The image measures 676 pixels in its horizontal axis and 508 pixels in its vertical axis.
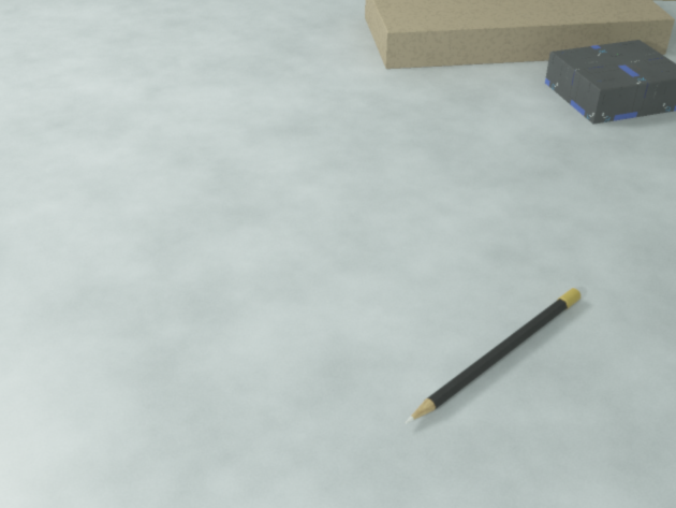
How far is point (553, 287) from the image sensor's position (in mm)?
460

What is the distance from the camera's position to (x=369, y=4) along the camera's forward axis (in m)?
0.74

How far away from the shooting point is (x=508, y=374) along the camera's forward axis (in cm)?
40.6

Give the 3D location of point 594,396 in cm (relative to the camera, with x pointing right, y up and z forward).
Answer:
(12.3, -6.9, 39.5)

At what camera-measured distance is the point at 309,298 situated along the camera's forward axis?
1.479 ft

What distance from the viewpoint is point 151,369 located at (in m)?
0.41

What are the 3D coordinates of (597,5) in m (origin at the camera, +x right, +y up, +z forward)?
(0.226, 0.216, 0.712)

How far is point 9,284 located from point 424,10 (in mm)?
422

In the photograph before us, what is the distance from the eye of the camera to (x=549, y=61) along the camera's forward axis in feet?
2.13

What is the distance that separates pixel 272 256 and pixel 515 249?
0.14 meters

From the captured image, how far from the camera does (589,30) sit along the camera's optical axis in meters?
0.69

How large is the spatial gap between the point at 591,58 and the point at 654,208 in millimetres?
168

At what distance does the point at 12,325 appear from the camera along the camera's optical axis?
1.414ft

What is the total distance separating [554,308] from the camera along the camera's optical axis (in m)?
0.43

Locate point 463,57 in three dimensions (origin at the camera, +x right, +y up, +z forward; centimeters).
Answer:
(10.5, 16.5, 68.6)
